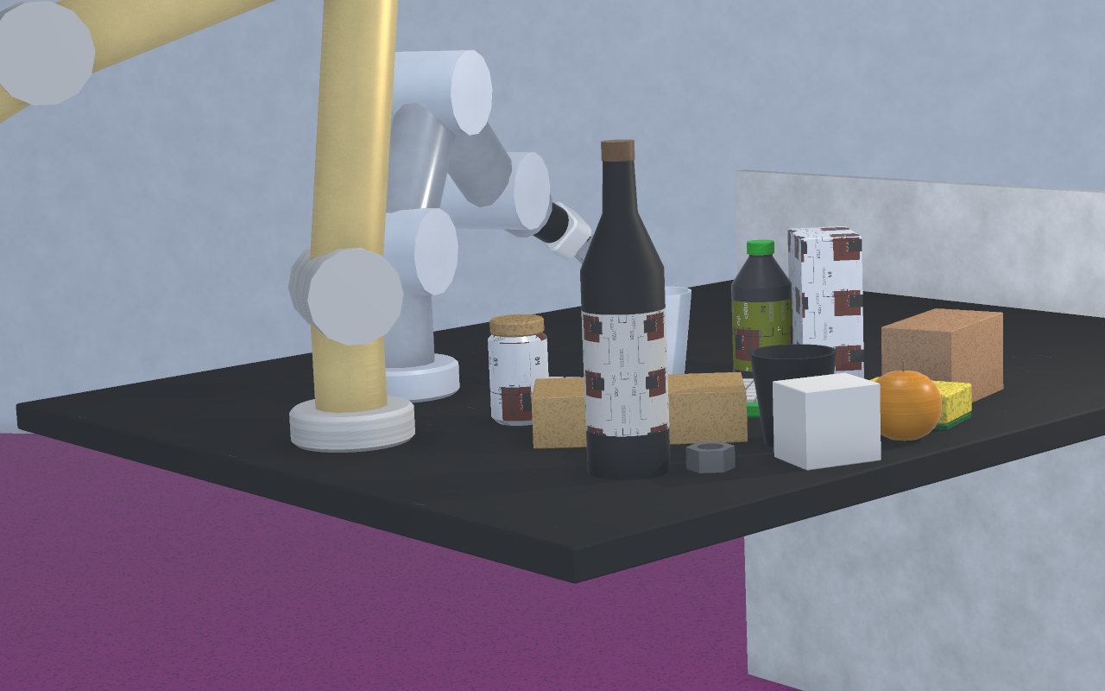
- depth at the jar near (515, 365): 2.21 meters.
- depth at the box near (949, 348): 2.19 meters.
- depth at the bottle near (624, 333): 1.95 meters.
